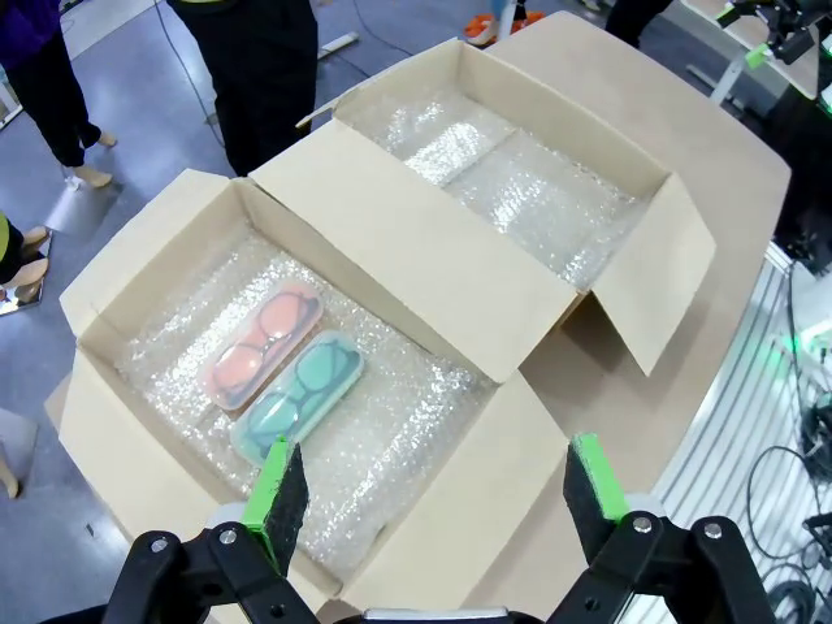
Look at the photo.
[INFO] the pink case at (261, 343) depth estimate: 0.51 metres
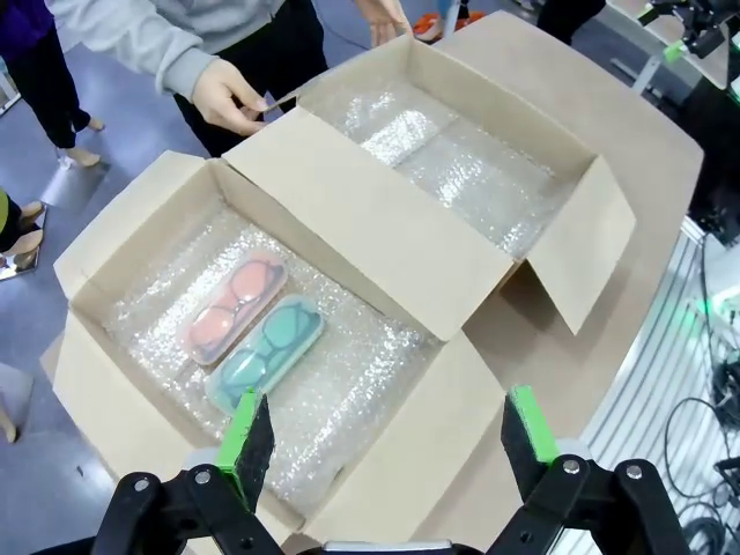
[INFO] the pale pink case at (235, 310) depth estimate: 0.51 metres
